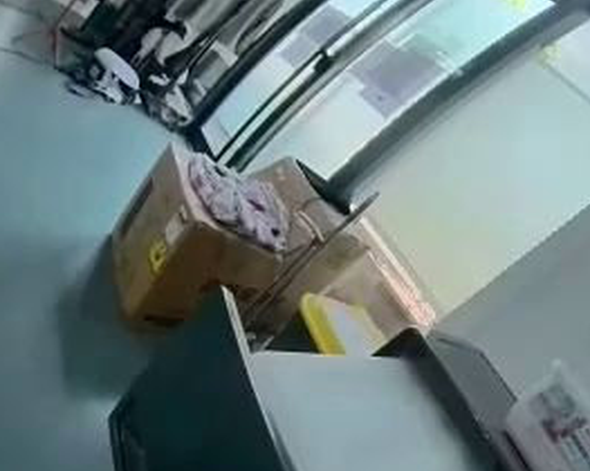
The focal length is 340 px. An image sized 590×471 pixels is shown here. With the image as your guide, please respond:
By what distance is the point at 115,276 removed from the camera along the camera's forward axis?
1273mm

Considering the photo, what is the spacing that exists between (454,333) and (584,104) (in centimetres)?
130.3

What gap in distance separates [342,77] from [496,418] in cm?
220.8

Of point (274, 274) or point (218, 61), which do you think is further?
point (218, 61)

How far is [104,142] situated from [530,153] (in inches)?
87.18

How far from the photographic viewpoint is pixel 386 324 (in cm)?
159.8

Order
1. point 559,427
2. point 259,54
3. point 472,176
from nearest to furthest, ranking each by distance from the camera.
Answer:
point 559,427
point 472,176
point 259,54

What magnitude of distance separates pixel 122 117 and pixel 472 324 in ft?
8.17

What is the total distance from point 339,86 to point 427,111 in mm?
649

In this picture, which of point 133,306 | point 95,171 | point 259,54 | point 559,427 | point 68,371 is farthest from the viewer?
point 259,54

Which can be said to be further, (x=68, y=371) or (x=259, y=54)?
(x=259, y=54)

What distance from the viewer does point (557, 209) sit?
1.19 m

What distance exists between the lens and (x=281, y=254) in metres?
1.21

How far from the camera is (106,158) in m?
1.91

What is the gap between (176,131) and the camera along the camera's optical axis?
282.9 cm

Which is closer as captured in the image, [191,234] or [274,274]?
[191,234]

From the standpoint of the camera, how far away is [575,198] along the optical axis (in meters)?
1.16

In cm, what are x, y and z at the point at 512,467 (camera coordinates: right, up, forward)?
(19.3, -20.2, 21.2)

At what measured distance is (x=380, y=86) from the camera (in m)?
1.95

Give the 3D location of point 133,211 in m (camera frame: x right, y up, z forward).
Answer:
(-0.598, 0.107, 1.308)

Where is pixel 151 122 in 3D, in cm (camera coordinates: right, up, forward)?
(-106.0, 86.1, 262.8)

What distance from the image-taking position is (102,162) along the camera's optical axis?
6.071ft

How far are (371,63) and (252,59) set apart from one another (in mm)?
1104
